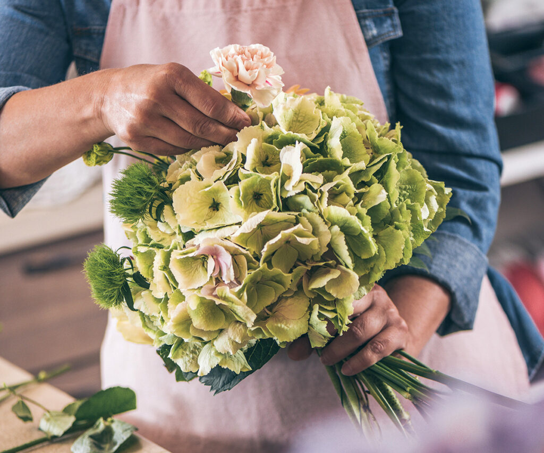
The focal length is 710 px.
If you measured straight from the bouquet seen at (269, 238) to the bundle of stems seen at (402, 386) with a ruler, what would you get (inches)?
7.6
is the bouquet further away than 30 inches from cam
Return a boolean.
False
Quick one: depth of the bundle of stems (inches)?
25.3
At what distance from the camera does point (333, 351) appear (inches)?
26.6
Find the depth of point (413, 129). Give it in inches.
34.7
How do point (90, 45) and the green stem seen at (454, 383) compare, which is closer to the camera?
green stem seen at (454, 383)
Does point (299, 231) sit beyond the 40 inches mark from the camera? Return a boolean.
False
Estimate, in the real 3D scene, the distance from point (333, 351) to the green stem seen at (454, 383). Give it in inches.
4.9
